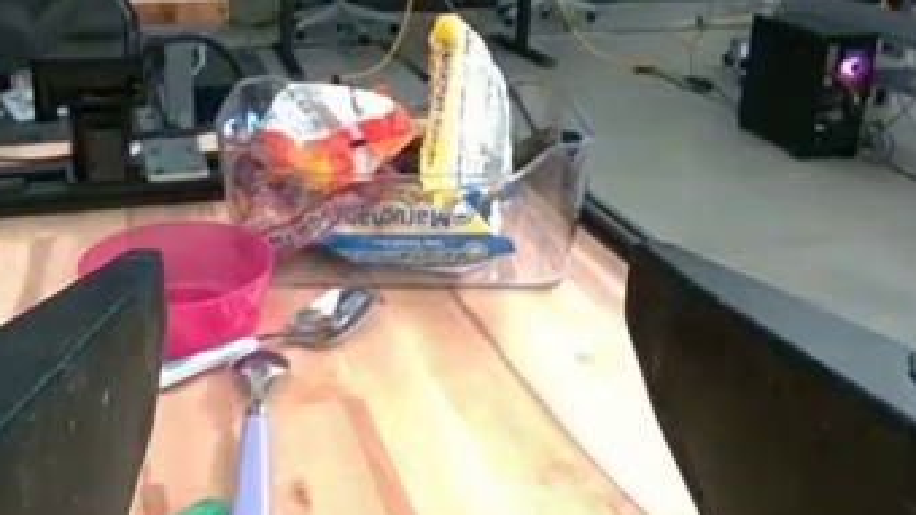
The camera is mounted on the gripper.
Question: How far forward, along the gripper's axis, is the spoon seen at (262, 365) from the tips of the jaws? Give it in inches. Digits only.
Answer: 12.7

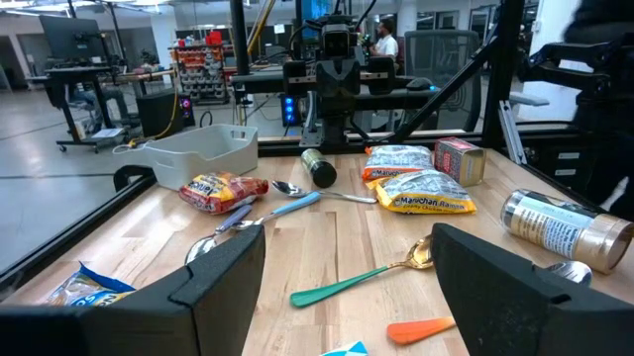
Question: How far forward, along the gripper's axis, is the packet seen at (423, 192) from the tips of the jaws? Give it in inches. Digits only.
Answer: 13.0

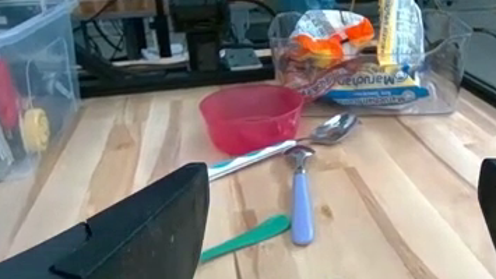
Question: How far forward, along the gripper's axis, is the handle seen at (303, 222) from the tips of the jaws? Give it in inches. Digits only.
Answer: 8.8

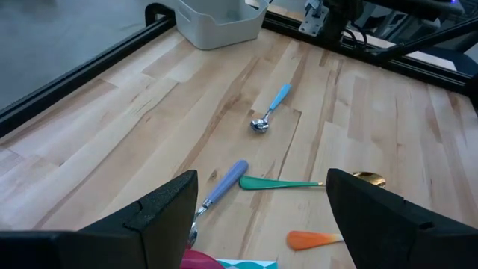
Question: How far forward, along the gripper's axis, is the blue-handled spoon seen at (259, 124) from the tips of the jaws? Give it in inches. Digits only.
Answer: 11.0

